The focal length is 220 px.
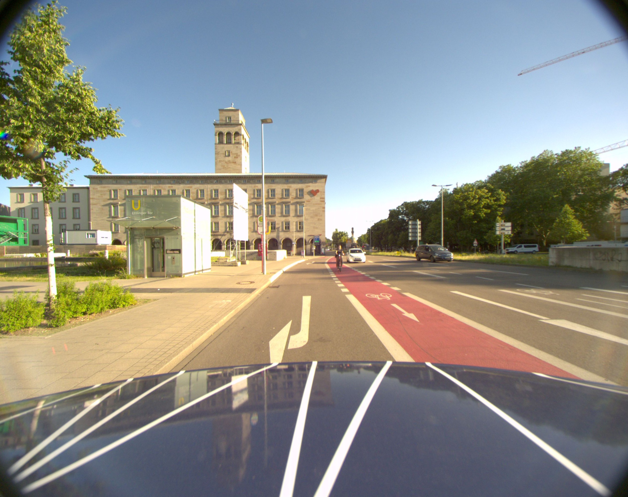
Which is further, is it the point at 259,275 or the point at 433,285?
the point at 259,275

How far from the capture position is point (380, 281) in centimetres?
1052

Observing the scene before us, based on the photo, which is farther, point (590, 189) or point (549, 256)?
point (590, 189)

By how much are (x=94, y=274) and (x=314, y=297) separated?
13.6 m

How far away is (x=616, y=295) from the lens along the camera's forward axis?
661cm

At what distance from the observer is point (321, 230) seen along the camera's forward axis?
56.1 m

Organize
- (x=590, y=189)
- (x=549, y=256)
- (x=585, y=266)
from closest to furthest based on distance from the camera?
(x=585, y=266)
(x=549, y=256)
(x=590, y=189)

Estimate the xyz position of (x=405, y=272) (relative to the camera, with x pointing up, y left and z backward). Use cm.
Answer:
(-135, -569, -1387)

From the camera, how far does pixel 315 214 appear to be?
184 feet

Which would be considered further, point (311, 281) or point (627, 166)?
point (627, 166)

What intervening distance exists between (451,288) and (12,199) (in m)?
99.1

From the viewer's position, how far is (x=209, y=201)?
182ft

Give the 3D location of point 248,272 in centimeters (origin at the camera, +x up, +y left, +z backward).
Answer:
(-145, 439, -1464)

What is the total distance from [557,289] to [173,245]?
53.3ft

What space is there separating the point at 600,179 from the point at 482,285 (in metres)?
77.5

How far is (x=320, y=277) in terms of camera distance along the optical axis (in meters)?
12.7

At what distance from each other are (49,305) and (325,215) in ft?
173

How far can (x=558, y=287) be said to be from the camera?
805 cm

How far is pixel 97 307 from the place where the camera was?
16.5 feet

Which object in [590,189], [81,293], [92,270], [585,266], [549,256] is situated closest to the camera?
[81,293]

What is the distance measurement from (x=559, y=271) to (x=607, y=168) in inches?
3415

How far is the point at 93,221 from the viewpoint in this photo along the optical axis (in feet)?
180

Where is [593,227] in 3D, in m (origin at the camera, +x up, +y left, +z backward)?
(5.12, -60.39, -47.80)
